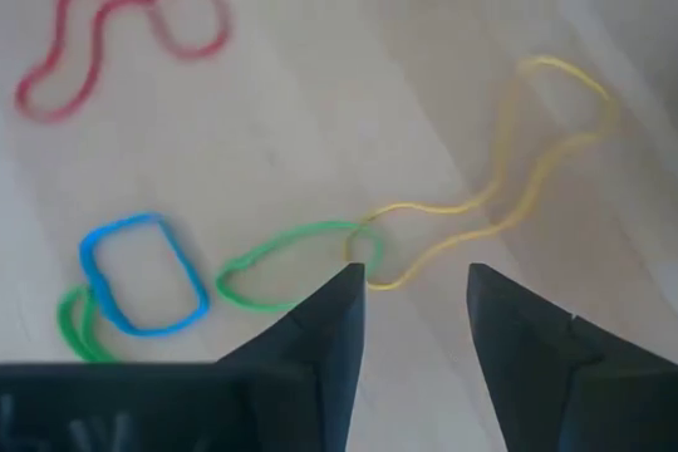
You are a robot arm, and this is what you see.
narrower than 80mm, the blue loop pulled almost square?
[A] Yes
[B] No
Answer: A
Depth reading at the blue loop pulled almost square?
[A] 388mm
[B] 194mm
Answer: B
